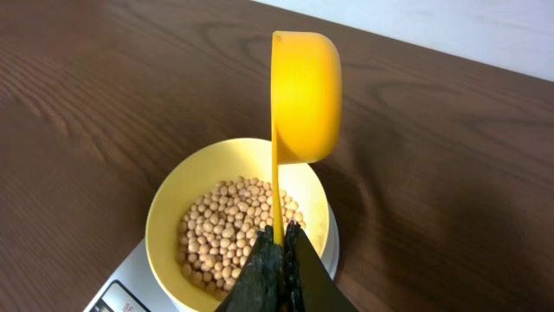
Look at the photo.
Q1. Work out whether pixel (28, 126) or pixel (180, 190) is the more distant one.
A1. pixel (28, 126)

Q2. Depth of pixel (246, 120) from the viewer, in mm?
A2. 336 mm

Q3. quick check: pixel (283, 29) or pixel (492, 24) closer to cam?
A3. pixel (492, 24)

Q4. what depth is pixel (210, 74) at
Report lengths in mm.
A4. 387 mm

Q5. please estimate depth for pixel (202, 111)
Report lengths in mm.
A5. 351 mm

